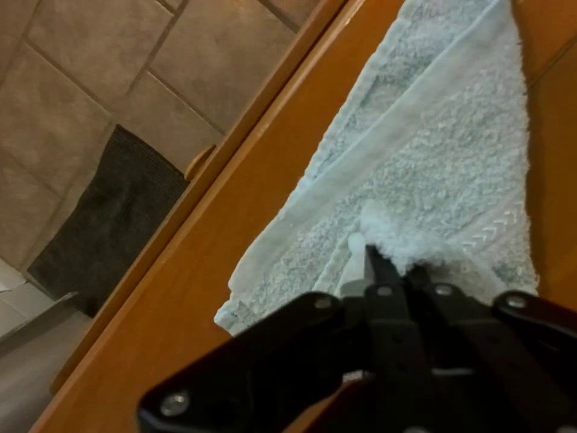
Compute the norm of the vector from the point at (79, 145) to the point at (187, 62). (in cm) about 40.6 cm
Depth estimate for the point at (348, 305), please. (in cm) about 12.8 cm
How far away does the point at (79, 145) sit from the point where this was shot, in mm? about 1271 mm
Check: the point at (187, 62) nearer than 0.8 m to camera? no
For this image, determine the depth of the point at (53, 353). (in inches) about 47.3 in
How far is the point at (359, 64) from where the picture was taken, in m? about 0.206 m
